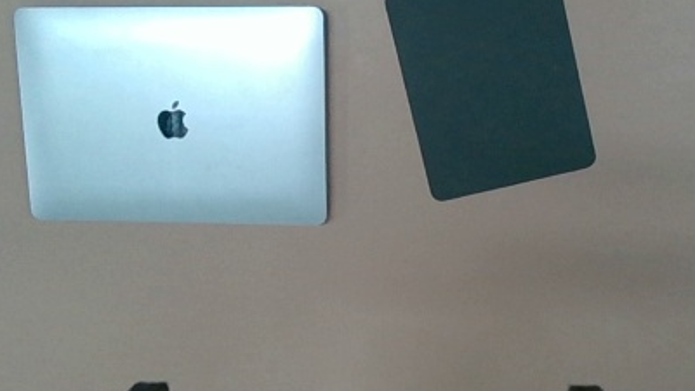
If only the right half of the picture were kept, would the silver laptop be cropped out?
yes
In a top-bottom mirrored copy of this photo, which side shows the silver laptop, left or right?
left
